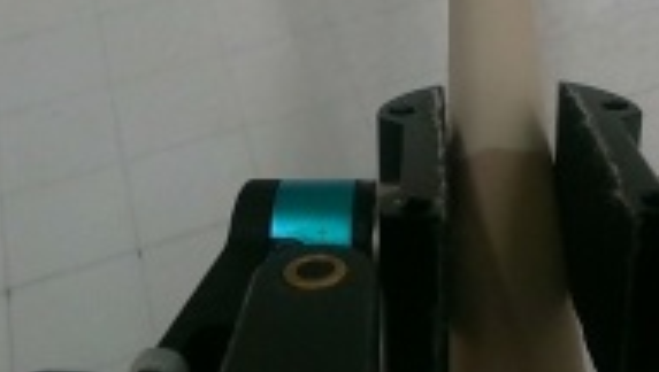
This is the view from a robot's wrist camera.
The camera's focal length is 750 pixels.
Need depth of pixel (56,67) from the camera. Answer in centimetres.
About 17 centimetres from the camera.

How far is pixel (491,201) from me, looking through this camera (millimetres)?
Somewhere near 97 millimetres.

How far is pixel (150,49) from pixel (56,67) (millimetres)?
About 20 millimetres apart.

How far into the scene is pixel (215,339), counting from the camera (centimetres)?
The depth is 8 centimetres.

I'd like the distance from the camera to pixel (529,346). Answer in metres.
I'd estimate 0.09 metres.

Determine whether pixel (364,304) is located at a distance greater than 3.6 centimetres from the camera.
Yes

